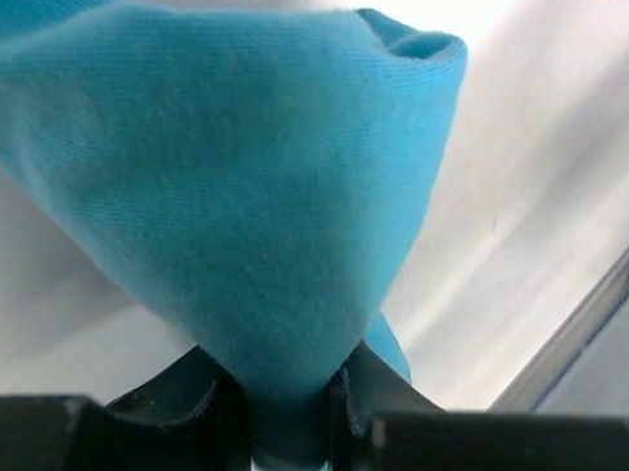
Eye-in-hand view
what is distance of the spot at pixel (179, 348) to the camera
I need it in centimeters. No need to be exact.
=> around 17 centimeters
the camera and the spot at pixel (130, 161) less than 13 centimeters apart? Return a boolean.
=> true
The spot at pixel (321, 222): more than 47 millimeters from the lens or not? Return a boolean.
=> true
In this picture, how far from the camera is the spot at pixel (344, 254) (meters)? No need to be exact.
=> around 0.08 meters
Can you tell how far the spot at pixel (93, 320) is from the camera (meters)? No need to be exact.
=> around 0.14 meters
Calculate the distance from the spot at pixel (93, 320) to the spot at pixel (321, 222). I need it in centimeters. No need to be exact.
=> around 9 centimeters
